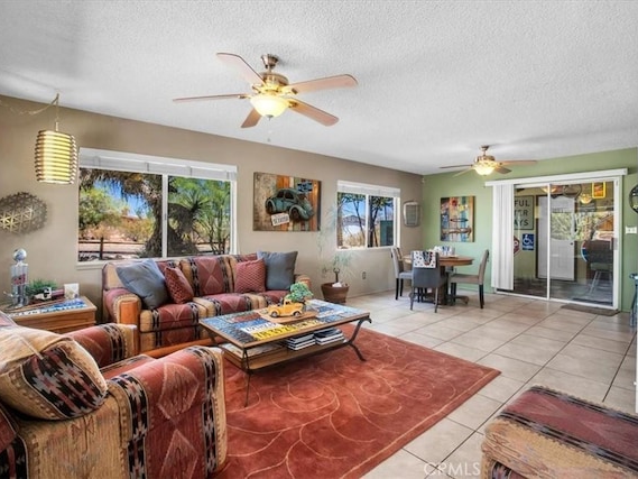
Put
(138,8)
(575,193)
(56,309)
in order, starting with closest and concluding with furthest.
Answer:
(138,8)
(56,309)
(575,193)

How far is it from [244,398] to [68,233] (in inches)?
103

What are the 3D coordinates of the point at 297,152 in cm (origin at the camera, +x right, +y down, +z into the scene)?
(-34, -139, 526)

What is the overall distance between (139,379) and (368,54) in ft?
7.86

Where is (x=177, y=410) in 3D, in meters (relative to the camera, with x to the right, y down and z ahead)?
(-0.63, 0.75, 1.46)

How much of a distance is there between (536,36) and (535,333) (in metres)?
3.28

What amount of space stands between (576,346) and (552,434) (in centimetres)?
299

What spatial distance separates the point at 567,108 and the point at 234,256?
4.05m

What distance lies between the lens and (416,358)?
3.16 m

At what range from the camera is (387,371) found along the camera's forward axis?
286cm

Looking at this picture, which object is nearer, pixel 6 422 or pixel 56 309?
pixel 6 422

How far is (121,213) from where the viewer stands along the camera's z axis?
3829 mm

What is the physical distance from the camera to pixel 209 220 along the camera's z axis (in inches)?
176

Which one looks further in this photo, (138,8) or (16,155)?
(16,155)

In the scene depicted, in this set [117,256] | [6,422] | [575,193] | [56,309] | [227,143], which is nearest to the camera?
[6,422]

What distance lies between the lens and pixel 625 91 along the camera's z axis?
2.93 metres

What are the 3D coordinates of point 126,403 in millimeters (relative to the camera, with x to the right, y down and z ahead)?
(-758, 643, 1293)

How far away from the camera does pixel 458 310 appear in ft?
16.5

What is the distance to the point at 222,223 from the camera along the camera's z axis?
15.0ft

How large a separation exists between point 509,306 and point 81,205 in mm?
6066

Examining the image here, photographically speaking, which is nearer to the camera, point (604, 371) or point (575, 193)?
point (604, 371)

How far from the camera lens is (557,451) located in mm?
1179

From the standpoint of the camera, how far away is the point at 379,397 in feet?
7.97
